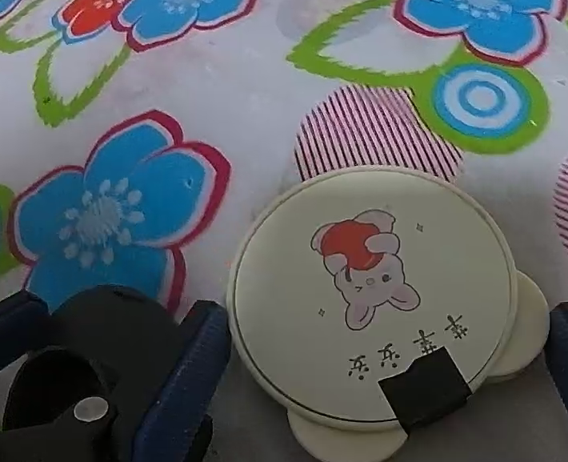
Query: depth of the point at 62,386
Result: 12.6 centimeters from the camera.
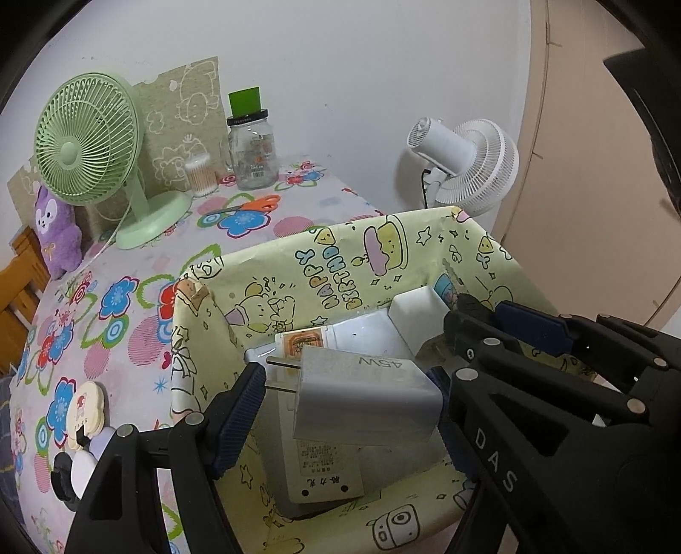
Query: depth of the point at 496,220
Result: 103.3 centimeters from the camera.
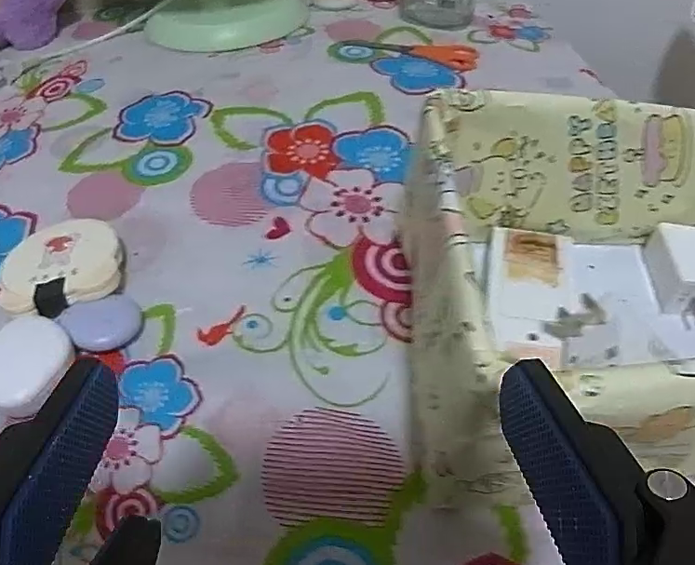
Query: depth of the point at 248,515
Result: 21.2 centimeters from the camera.
